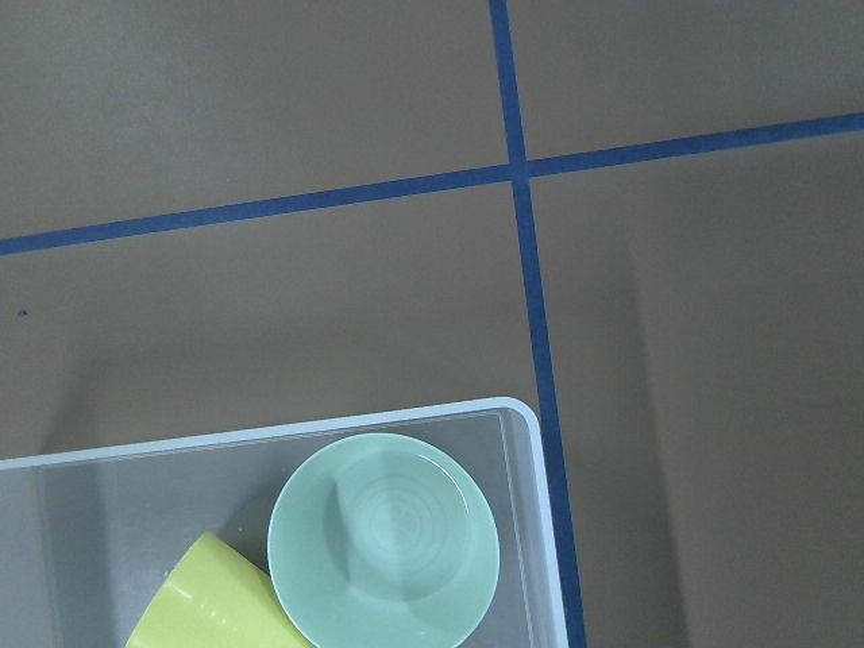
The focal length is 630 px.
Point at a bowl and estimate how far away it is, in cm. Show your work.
Position in the image: (384, 539)
Opposite edges: (266, 540), (497, 540)
Apparent size = 497 - 266 = 231 px
True size ≈ 12.1 cm
Distance = focal length * true size / apparent size = 630 * 12.1 / 231 = 33.0 cm
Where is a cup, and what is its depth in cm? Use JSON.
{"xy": [204, 604], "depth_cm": 32.7}
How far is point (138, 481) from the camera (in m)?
0.380
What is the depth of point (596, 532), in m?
0.352
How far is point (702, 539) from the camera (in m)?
0.346
